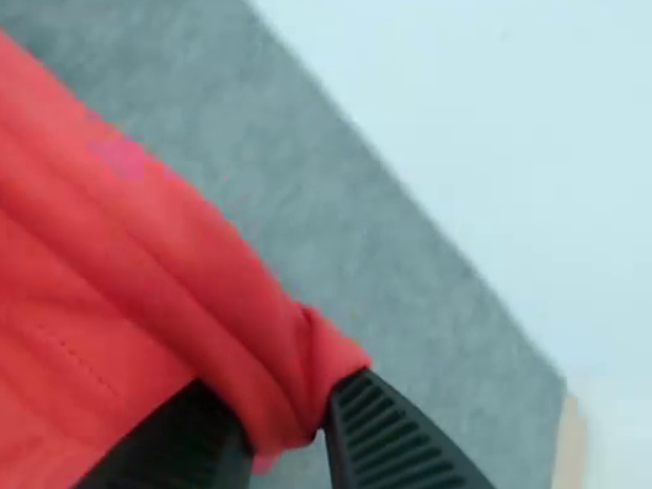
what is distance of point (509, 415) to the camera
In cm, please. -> Somewhere near 47.6 cm.
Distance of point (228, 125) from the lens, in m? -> Roughly 0.347 m from the viewpoint.
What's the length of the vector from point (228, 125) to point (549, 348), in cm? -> About 37.0 cm apart.
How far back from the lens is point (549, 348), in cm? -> Close to 52.6 cm.
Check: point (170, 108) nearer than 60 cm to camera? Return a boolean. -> true
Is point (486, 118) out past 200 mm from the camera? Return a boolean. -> true
